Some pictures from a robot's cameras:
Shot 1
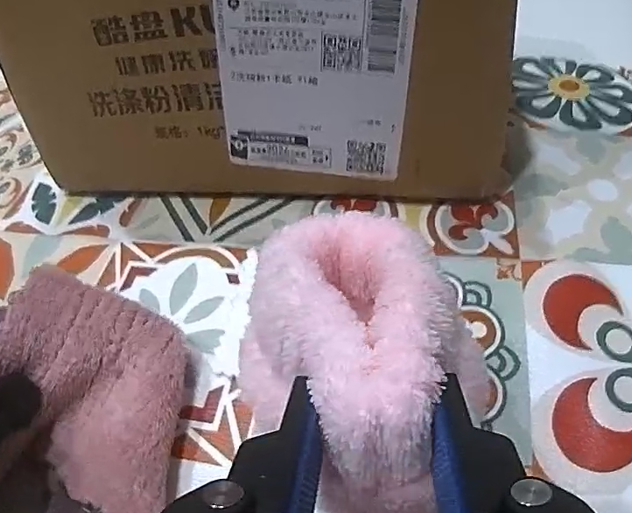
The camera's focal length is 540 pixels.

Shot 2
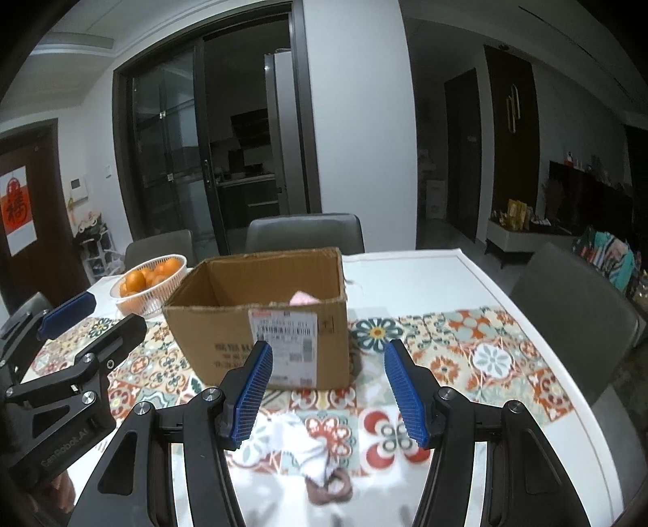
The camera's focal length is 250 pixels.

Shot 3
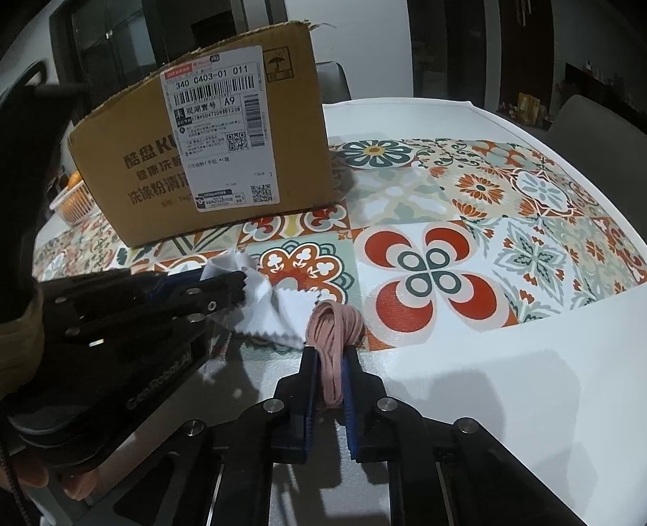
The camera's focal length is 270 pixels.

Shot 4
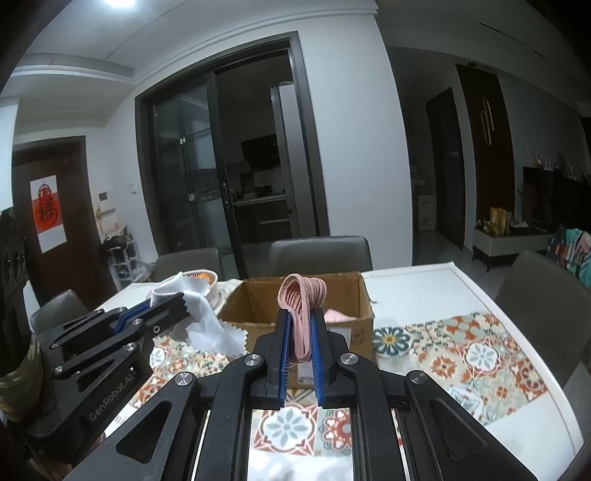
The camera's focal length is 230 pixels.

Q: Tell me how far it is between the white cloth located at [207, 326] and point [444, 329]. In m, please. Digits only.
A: 0.479
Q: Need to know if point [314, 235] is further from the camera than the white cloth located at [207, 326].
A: yes
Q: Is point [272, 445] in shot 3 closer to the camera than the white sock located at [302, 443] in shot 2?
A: yes
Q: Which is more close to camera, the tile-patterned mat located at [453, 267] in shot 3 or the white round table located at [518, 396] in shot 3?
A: white round table
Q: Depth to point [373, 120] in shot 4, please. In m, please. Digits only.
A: 1.233
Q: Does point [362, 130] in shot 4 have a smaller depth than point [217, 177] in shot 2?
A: yes
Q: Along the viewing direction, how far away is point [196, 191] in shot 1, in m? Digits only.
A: 0.258
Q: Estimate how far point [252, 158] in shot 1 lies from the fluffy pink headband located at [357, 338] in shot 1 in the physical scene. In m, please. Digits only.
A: 0.136
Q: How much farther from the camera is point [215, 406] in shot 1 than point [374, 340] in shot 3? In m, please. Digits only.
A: 0.048
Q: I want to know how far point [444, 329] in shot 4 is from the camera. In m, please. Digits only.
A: 0.405
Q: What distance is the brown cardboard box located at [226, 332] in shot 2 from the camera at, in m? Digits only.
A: 0.273
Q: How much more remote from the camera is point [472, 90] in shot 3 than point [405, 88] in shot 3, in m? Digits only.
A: 0.945
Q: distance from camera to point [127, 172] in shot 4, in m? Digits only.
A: 1.618
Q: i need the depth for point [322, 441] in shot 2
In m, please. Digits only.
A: 0.257
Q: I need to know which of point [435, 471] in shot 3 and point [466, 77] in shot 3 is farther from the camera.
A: point [466, 77] in shot 3
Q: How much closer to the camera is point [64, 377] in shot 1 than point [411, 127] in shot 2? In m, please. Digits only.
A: 1.035
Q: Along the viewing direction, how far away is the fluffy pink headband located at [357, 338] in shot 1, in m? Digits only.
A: 0.117
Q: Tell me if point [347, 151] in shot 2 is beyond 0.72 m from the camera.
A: yes
